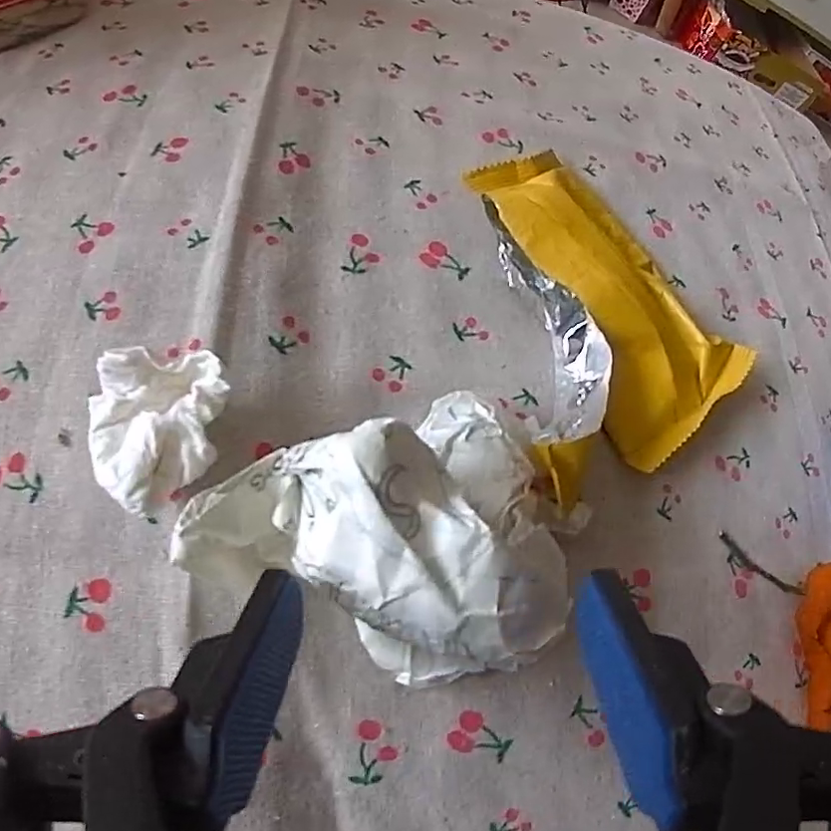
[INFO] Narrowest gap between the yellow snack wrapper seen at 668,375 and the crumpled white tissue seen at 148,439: 11cm
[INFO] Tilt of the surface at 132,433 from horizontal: 27°
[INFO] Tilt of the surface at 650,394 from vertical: 67°
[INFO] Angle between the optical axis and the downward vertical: 27°
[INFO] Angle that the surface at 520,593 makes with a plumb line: 61°
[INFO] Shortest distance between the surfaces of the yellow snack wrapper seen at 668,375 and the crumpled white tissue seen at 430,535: 5cm
